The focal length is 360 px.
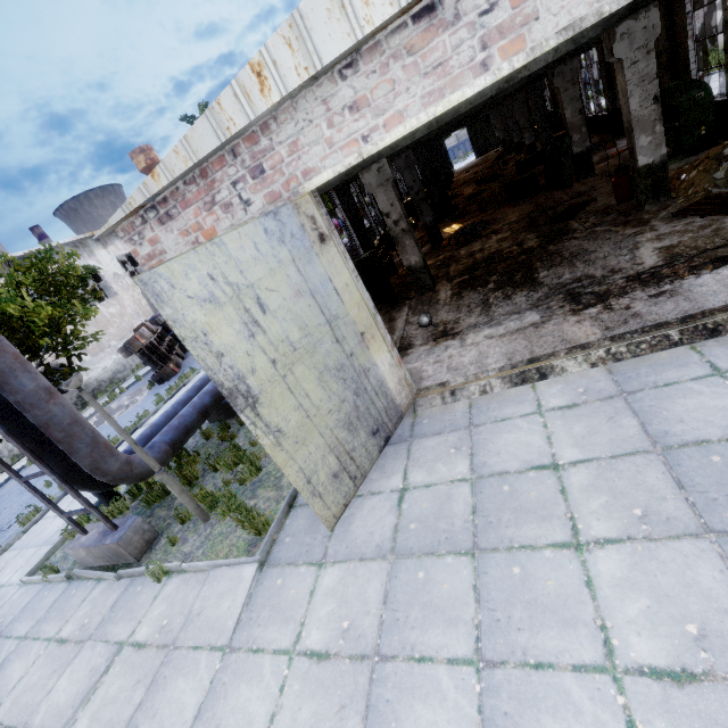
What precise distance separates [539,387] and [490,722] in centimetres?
407

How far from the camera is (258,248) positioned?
446 centimetres

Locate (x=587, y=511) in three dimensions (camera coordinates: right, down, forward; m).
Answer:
(2.28, 1.50, 3.71)

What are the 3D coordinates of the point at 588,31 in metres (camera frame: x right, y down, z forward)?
(4.71, -6.98, 7.63)

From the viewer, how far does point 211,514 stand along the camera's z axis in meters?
6.85

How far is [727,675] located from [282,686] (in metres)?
3.66

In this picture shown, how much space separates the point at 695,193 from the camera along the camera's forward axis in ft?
27.4

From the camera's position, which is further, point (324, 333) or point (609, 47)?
point (609, 47)

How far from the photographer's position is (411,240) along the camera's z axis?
34.7 ft

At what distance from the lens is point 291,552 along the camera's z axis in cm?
512

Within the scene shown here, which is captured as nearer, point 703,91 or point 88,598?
point 88,598

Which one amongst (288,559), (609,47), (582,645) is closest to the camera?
(582,645)

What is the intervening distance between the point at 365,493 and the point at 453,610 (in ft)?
6.96

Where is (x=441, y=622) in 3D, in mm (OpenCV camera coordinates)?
(745, 2473, 3479)

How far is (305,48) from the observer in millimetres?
4164

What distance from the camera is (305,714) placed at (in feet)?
11.0

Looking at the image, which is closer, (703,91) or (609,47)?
(609,47)

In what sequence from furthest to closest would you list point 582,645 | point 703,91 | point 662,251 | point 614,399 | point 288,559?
point 703,91 → point 662,251 → point 288,559 → point 614,399 → point 582,645

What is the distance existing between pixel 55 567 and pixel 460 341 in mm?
9733

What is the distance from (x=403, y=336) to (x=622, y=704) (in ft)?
24.9

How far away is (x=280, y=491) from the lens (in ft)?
21.1

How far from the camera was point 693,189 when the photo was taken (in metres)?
8.50

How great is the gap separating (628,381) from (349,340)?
3854 millimetres
